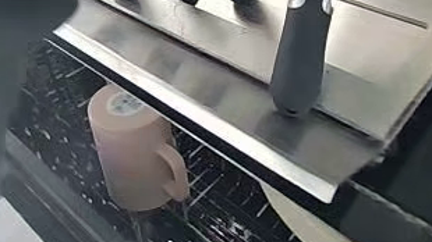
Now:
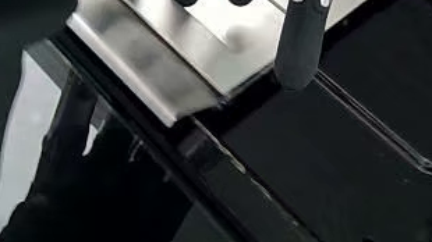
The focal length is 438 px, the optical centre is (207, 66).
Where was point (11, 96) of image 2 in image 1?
on the gripper
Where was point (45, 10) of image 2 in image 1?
on the gripper
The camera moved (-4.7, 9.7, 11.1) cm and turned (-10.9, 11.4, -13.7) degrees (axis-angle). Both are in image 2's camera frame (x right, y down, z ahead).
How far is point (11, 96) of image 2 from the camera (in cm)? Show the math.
Match in image 1: it moves with the camera, so can't triangulate
Depth ≈ 6.5 cm
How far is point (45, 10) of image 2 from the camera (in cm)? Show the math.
Match in image 1: it moves with the camera, so can't triangulate
Depth ≈ 6.0 cm
